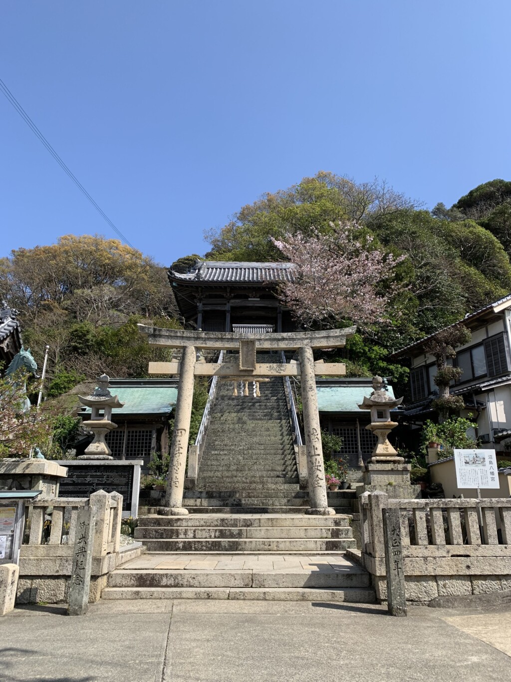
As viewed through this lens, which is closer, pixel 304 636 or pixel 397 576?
pixel 304 636

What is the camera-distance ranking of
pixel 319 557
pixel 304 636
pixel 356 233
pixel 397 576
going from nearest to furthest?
pixel 304 636 → pixel 397 576 → pixel 319 557 → pixel 356 233

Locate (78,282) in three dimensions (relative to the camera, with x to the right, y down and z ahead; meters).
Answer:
(-15.04, -4.95, 39.25)

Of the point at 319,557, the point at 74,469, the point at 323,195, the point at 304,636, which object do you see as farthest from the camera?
the point at 323,195

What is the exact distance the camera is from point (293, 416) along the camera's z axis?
55.8 ft

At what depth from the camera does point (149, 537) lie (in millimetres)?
9586

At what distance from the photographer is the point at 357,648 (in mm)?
4422

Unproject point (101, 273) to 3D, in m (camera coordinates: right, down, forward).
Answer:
(-13.57, -5.92, 40.69)

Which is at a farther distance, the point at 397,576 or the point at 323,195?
the point at 323,195

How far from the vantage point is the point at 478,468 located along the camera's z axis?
7938 millimetres

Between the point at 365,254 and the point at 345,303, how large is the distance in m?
3.60

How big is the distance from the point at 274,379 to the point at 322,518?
12069 millimetres

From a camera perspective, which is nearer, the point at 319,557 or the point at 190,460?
the point at 319,557

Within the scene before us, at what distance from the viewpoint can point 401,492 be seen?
11844 mm

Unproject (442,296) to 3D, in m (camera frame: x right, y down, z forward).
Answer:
(11.54, -2.74, 28.52)

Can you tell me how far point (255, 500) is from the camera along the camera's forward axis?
1165 cm

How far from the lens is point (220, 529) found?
9430mm

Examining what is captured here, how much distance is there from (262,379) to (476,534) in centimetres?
799

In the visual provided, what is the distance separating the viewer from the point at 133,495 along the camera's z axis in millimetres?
11555

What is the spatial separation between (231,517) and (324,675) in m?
6.34

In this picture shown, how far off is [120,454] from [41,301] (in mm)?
22458

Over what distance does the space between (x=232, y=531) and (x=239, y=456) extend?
5.49m

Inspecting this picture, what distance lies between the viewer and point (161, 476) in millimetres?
15078
